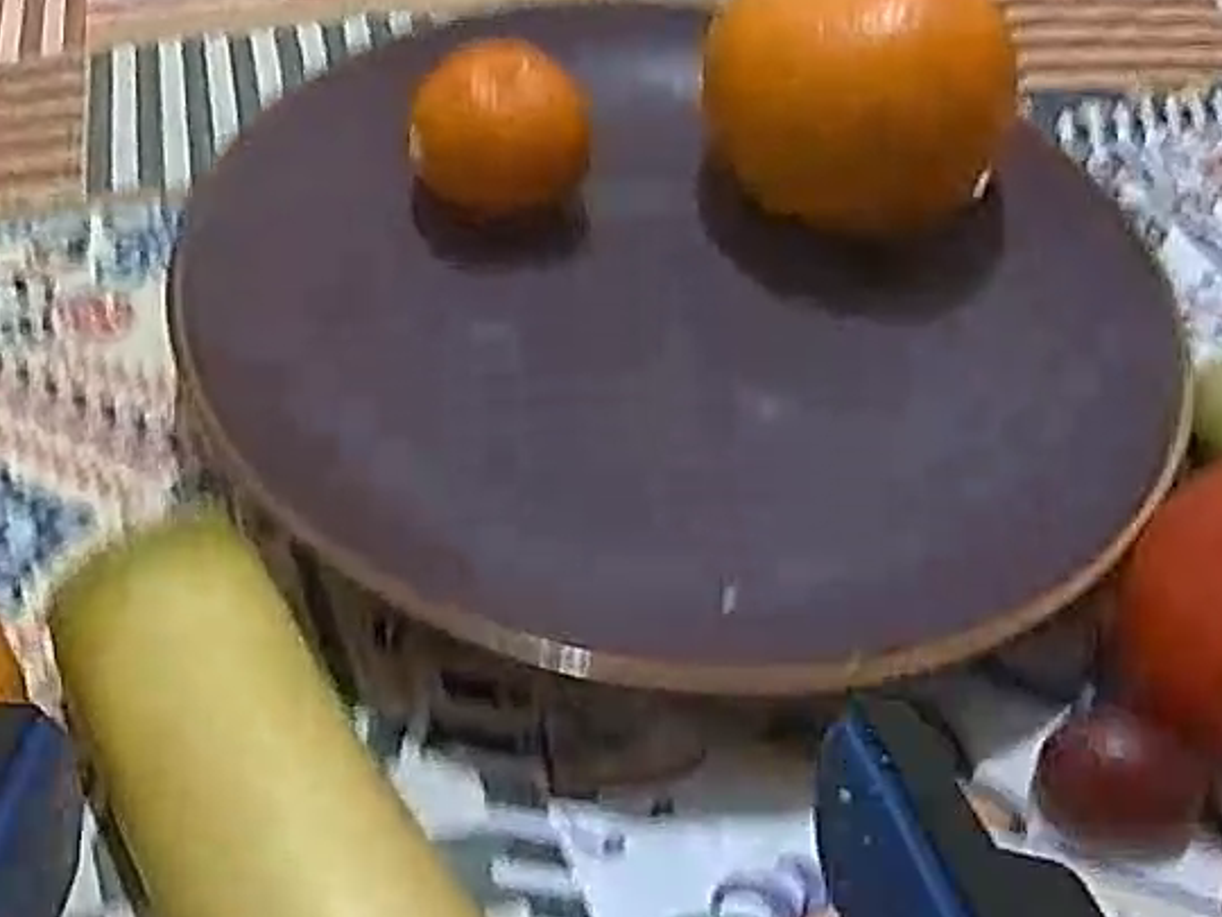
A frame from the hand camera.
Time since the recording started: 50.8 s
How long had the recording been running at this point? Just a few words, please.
50.8 seconds
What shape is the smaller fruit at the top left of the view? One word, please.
Round
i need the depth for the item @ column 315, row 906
6.2 inches
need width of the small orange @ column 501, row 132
1.5 inches
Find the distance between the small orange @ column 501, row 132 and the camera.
10.7 inches
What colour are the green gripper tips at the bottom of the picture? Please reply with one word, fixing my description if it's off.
Blue
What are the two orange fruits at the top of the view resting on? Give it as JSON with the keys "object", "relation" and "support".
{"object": "two orange fruits", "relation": "on", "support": "dark plate"}
